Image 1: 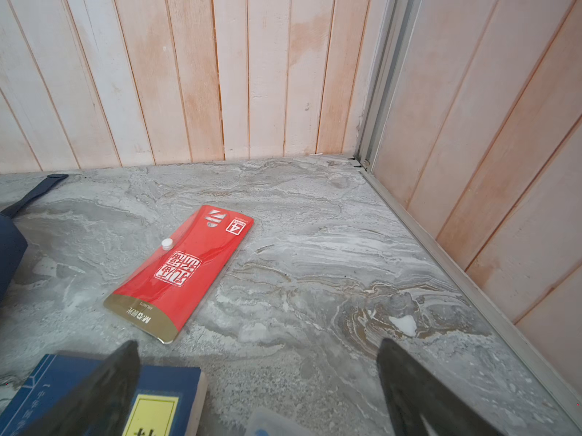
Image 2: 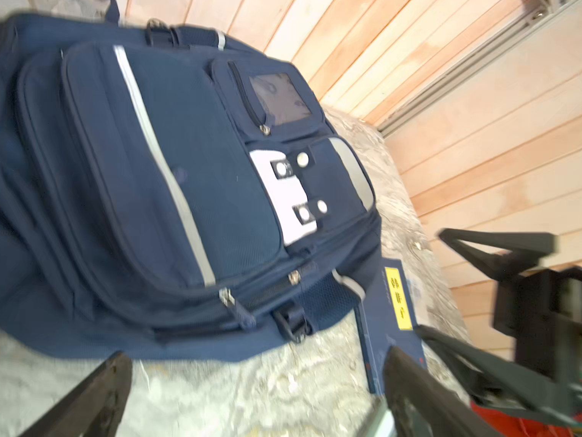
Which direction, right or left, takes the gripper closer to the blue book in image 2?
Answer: Right.
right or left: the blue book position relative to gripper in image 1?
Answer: Left.
